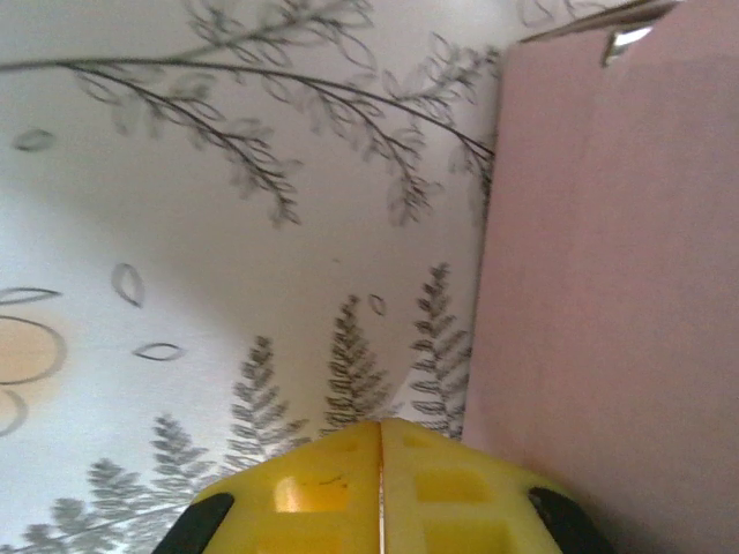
the spot at pixel x=224, y=444 distance to camera = 8.4cm
estimated 3D distance, the spot at pixel x=386, y=140 to the pink paper box at x=601, y=290 = 4.2cm
the pink paper box at x=601, y=290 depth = 6.5cm
estimated depth of the spot at pixel x=150, y=149 = 6.2cm
depth reading for the spot at pixel x=386, y=140 = 7.7cm
the spot at pixel x=351, y=321 z distance from camera = 8.7cm
the spot at pixel x=173, y=300 camera depth = 7.1cm
